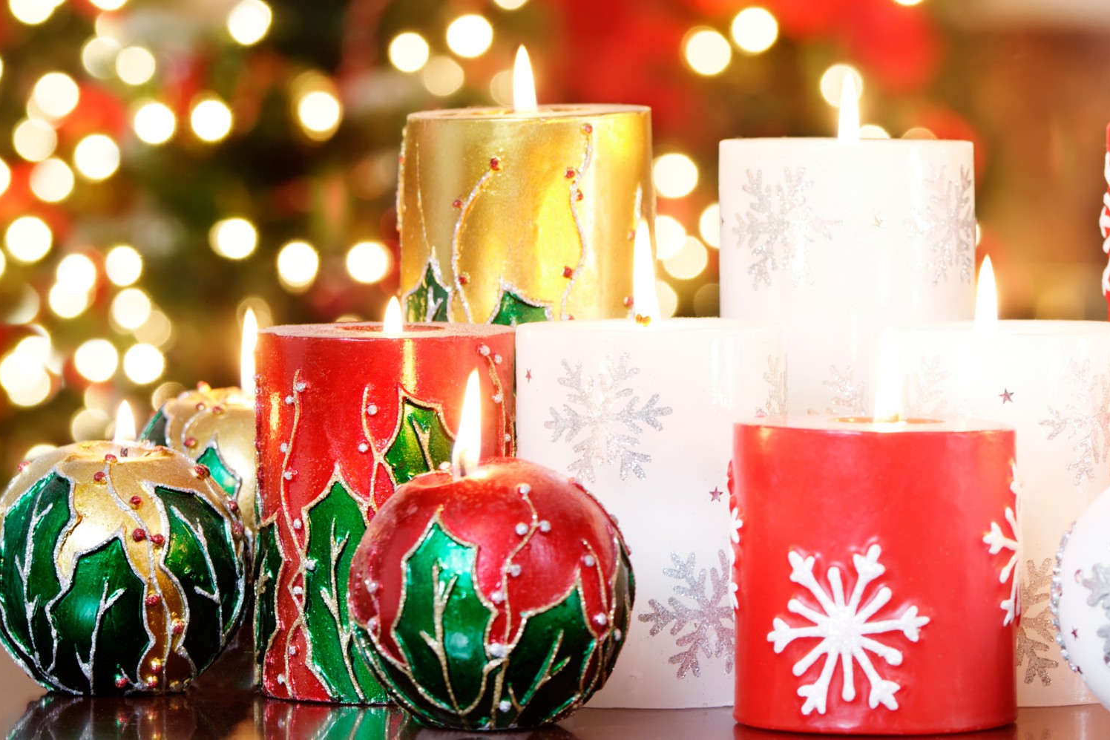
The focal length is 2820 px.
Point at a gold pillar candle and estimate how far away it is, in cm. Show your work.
Position in the image: (523, 211)
Edge pixels: (401, 250), (648, 173)
Apparent size = √((648 − 401)² + (250 − 173)²) = 259 px
Real size ≈ 7.9 cm
Distance = focal length × real size / apparent size = 2820 × 7.9 / 259 = 86.0 cm
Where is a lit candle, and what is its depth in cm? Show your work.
Position in the image: (655, 470)
Edge pixels: (637, 234), (686, 706)
Apparent size = √((686 − 637)² + (706 − 234)²) = 475 px
Real size ≈ 13.2 cm
Distance = focal length × real size / apparent size = 2820 × 13.2 / 475 = 78.4 cm
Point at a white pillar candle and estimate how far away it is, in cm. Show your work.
Position in the image: (1051, 440)
Edge pixels: (983, 265), (1069, 704)
Apparent size = √((1069 − 983)² + (704 − 265)²) = 447 px
Real size ≈ 12.3 cm
Distance = focal length × real size / apparent size = 2820 × 12.3 / 447 = 77.6 cm
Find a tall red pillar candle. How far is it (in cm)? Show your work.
Position in the image: (349, 473)
Edge pixels: (266, 692), (409, 324)
Apparent size = √((409 − 266)² + (692 − 324)²) = 395 px
Real size ≈ 11.0 cm
Distance = focal length × real size / apparent size = 2820 × 11.0 / 395 = 78.5 cm
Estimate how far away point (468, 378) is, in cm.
78.2
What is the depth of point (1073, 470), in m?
0.78
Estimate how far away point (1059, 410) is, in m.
0.77
